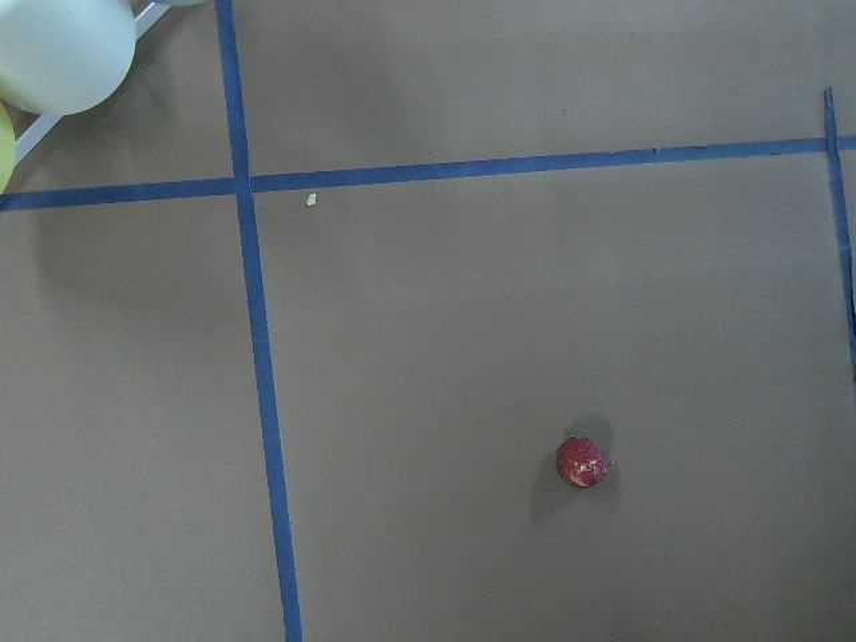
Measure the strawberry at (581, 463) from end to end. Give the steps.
Actual size ≈ 3.0 cm
Opposite edges: (562, 444), (598, 480)
Size in pixels = √((598 − 562)² + (480 − 444)²) = 51 px
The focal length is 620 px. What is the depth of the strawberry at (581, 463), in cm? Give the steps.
Distance from the camera = focal length × actual size / size in pixels = 620 × 3.0 / 51 = 36.5 cm
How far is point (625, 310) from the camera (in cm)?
40.8
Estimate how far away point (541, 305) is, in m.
0.40
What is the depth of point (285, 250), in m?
0.37
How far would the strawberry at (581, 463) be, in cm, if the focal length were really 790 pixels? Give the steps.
Distance from the camera = focal length × actual size / size in pixels = 790 × 3.0 / 51 = 46.5 cm
